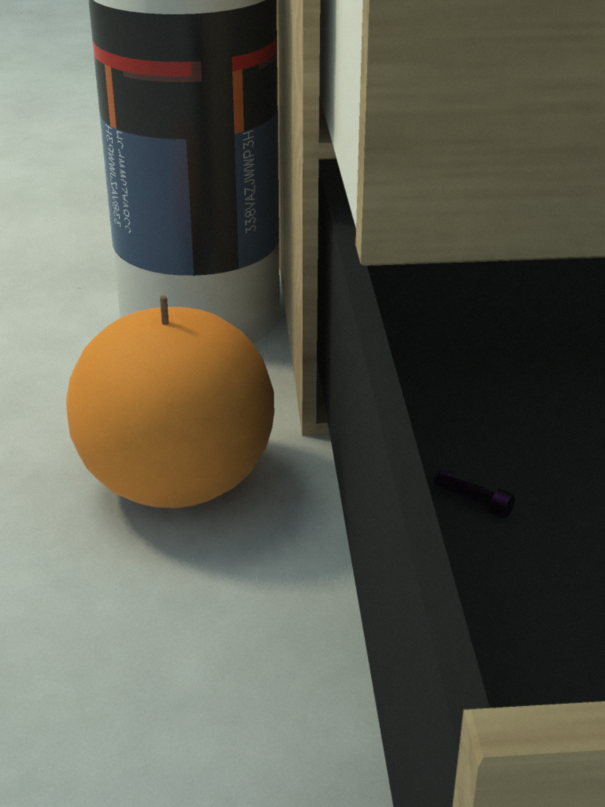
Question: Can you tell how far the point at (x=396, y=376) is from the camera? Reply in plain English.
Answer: I'd estimate 32.2 cm.

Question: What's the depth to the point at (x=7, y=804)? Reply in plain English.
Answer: Somewhere near 31.5 cm.

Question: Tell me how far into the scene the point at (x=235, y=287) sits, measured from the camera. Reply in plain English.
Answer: Depth: 50.2 cm.

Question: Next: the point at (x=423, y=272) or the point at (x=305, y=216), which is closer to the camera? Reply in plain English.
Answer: The closer one is the point at (x=305, y=216).

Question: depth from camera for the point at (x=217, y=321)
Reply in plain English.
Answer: Approximately 40.9 cm.

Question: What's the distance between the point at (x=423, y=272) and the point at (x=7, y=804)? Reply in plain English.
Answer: It comes to 26.9 cm.

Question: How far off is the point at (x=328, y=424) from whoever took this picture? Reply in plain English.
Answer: 45.6 cm, roughly.

